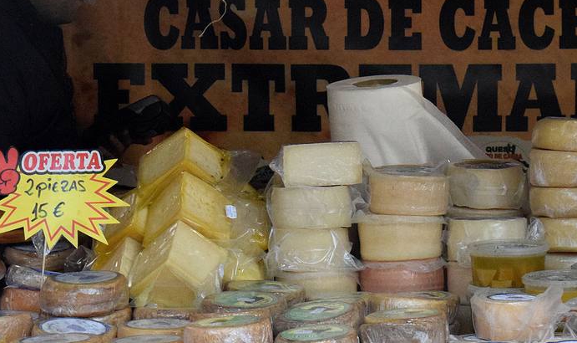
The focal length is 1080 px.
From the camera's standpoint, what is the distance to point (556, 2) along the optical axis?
4.69 metres

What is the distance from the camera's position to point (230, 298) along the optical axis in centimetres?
297

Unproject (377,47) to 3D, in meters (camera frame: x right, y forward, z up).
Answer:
(0.39, 4.76, 0.55)

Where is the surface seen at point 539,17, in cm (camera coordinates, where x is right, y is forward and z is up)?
(110, 470, 67)

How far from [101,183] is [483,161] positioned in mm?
1373

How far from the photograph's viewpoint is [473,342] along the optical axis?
2654 millimetres

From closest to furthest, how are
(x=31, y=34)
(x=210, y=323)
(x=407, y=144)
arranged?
(x=210, y=323) < (x=407, y=144) < (x=31, y=34)

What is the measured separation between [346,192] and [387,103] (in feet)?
1.98

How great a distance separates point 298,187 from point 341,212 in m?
0.15

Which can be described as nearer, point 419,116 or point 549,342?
point 549,342

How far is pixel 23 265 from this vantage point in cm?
324

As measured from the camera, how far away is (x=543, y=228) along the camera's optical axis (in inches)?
134

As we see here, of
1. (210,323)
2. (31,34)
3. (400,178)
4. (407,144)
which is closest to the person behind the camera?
(210,323)

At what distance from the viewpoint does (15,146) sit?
14.5 feet

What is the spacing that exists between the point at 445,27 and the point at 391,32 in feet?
0.79

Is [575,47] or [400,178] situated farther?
[575,47]

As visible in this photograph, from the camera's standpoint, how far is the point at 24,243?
131 inches

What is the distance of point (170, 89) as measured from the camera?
4777 millimetres

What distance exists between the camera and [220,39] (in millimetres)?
4728

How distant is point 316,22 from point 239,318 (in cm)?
236

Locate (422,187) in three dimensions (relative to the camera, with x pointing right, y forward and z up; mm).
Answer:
(411, 3309, -50)

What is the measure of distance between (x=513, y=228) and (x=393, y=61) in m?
1.52

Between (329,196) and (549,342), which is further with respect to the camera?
(329,196)
